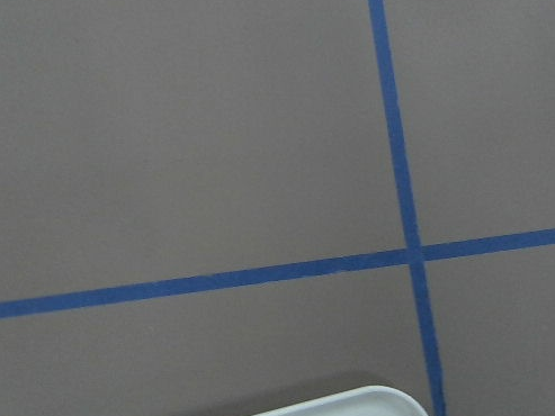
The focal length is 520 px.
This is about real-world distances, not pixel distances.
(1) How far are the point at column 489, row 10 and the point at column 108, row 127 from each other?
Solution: 27 cm
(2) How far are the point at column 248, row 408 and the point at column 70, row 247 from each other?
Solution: 15 cm
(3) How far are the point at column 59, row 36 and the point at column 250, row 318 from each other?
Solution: 22 cm
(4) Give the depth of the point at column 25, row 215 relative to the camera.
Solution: 34 cm
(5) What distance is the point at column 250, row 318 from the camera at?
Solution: 33 cm
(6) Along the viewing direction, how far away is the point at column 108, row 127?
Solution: 34 cm
